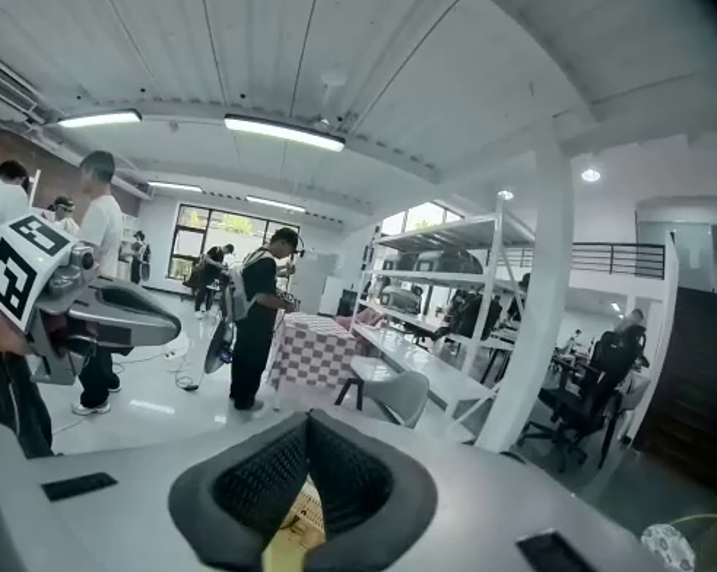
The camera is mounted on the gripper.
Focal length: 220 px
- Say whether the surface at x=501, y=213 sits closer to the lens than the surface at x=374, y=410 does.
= Yep
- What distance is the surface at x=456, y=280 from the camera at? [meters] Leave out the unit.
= 1.73
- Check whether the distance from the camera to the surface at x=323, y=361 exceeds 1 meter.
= Yep
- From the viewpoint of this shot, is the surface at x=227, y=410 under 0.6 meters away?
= Nope
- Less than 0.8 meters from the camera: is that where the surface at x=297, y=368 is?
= Nope
